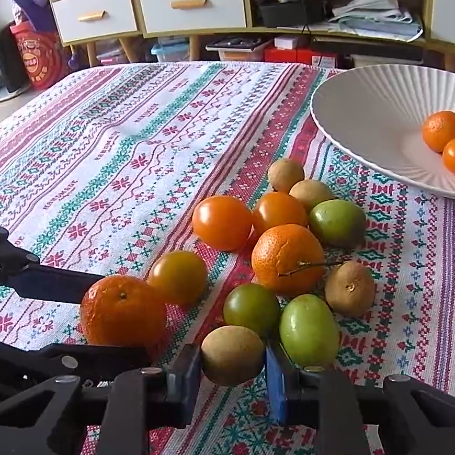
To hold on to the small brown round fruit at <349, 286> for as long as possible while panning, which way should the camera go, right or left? right
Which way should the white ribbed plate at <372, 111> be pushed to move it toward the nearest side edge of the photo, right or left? right
